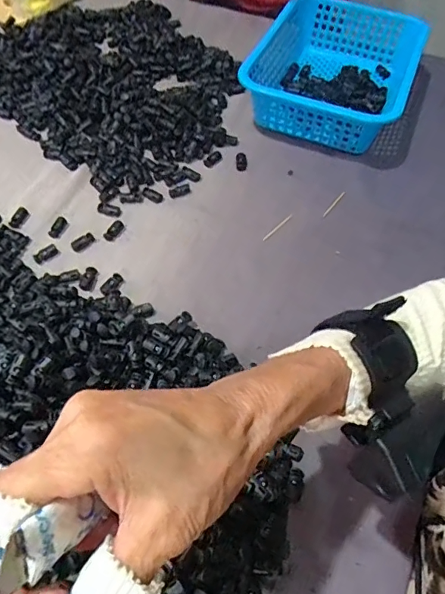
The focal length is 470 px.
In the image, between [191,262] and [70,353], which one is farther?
[191,262]

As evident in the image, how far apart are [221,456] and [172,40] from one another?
752 millimetres

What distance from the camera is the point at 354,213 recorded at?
0.593 m

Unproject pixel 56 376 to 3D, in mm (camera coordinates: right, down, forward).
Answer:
(-143, 69, 407)

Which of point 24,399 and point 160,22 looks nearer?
point 24,399

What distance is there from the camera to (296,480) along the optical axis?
0.402 meters

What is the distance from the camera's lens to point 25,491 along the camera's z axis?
161 millimetres

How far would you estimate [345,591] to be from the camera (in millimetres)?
359

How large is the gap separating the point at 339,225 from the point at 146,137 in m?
0.292

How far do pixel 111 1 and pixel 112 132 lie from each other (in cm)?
42.2

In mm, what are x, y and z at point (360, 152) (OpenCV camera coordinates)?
(194, -203, 658)

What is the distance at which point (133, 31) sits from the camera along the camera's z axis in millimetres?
799

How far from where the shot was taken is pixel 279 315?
505 millimetres

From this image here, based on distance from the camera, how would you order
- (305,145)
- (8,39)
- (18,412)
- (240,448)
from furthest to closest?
(8,39) > (305,145) > (18,412) > (240,448)

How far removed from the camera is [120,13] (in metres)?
0.863

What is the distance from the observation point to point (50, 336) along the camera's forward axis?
1.423 ft

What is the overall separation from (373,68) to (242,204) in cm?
40.3

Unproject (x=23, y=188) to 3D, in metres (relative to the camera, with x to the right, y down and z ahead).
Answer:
(-0.251, -0.136, 0.597)

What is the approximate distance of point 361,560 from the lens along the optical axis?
0.368m

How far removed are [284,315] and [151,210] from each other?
21.8 centimetres

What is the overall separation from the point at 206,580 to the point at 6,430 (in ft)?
0.619

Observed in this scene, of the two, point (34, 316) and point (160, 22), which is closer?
point (34, 316)

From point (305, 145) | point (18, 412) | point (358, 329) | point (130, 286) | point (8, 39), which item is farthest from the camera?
point (8, 39)
